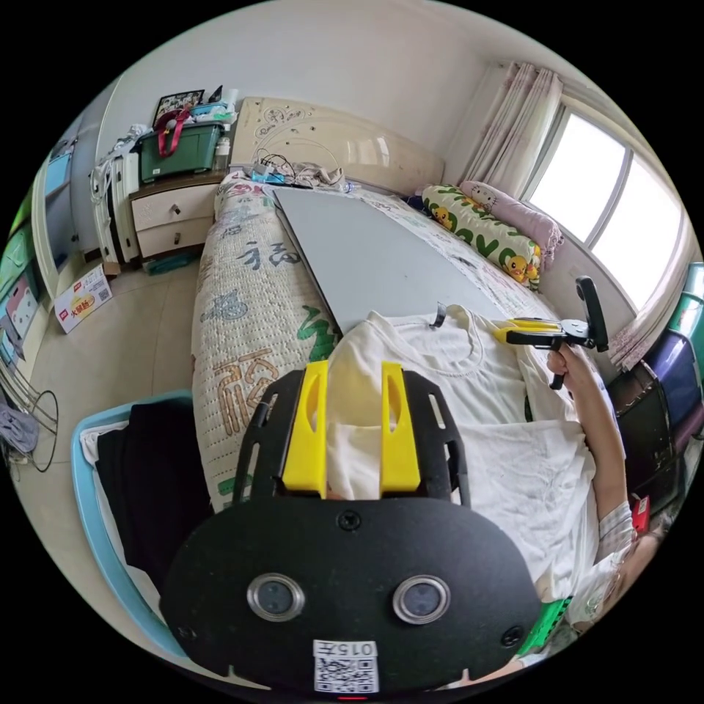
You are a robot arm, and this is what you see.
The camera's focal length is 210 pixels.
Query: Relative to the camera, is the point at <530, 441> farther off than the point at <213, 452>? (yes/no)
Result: Yes
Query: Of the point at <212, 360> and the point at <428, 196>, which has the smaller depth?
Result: The point at <212, 360>
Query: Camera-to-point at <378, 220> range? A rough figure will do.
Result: 32 inches
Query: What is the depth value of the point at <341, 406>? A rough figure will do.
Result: 9 inches
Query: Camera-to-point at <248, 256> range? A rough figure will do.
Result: 16 inches
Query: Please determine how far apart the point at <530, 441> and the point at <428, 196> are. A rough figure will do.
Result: 86 inches
